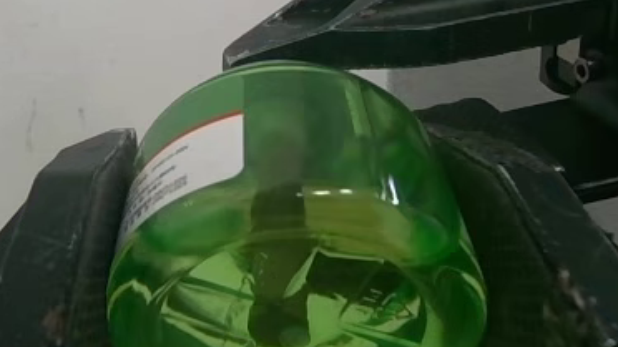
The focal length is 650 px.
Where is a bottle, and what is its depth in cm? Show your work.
Position in the image: (296, 291)
Opposite edges: (118, 248), (470, 248)
Size in the image = 470 - 118 = 352 px
True size ≈ 3.8 cm
Depth = focal length · true size / size in the image = 650 · 3.8 / 352 = 7.0 cm
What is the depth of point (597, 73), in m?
0.123
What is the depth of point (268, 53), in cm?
9.1
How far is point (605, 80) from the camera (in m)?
0.122
